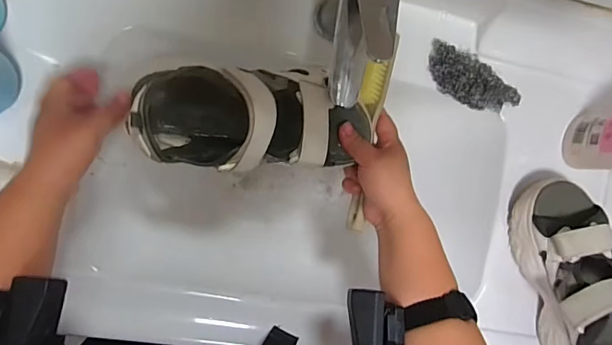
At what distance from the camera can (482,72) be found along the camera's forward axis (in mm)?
524

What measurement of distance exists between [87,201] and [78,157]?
5.61 inches

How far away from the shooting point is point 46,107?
402mm

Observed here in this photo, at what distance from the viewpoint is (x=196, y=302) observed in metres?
0.56

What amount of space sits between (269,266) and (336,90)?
0.28 meters

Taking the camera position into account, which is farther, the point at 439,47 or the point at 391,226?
the point at 439,47

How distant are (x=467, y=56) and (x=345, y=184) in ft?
0.69

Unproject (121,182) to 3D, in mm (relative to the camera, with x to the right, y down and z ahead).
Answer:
(-218, 11, 527)

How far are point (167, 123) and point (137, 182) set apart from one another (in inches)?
5.62

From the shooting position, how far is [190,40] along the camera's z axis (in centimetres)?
50.9

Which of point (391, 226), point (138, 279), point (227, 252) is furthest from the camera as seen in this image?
point (227, 252)

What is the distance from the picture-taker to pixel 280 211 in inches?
24.17

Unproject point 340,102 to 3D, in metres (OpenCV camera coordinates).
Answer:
(0.032, -0.065, 0.412)

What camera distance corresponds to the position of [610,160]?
1.662ft

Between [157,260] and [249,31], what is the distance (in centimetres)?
29.8

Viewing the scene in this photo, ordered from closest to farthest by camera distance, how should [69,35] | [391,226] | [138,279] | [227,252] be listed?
[391,226] < [69,35] < [138,279] < [227,252]

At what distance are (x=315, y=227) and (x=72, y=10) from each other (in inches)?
15.40

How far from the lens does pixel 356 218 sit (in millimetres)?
480

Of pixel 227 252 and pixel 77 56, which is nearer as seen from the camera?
pixel 77 56

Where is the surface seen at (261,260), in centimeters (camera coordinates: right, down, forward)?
(-5.9, 11.7, 59.3)

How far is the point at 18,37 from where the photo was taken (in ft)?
1.54

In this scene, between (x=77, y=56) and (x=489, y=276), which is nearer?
(x=77, y=56)

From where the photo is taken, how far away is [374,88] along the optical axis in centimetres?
48.3
